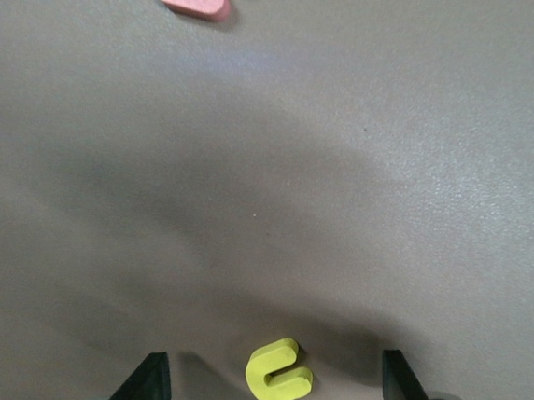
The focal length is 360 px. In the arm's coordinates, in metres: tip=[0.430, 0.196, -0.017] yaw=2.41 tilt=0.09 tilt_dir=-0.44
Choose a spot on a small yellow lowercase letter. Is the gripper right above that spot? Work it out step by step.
Small yellow lowercase letter: pixel (258, 374)
Going straight down, the gripper lands at: (276, 356)
Offset right in the image: about -0.005 m
Offset up in the image: about 0.002 m
Image right, in the arm's axes = (cos(yaw), sin(yaw)) = (cos(2.41), sin(2.41)) = (-0.744, 0.668)
Image up, in the arm's axes = (-sin(yaw), cos(yaw)) = (-0.668, -0.744)
Move = offset right * image right + offset up * image up = -0.005 * (-0.744, 0.668) + 0.002 * (-0.668, -0.744) = (0.002, -0.005) m
Goal = tip + move = (0.430, 0.196) + (0.002, -0.005) = (0.432, 0.191) m
Length of the move = sqrt(0.002^2 + (-0.005)^2) = 0.005 m
Lined up (within 0.02 m)? 0.005 < 0.02, so yes
